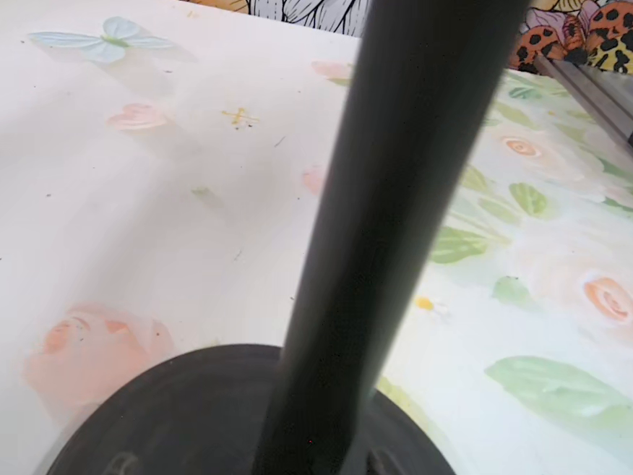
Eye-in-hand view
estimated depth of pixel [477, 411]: 176 millimetres
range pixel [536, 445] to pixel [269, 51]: 365 millimetres
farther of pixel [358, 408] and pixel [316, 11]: pixel [316, 11]
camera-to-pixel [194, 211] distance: 230 millimetres
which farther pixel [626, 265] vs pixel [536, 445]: pixel [626, 265]
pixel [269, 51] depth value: 437 millimetres
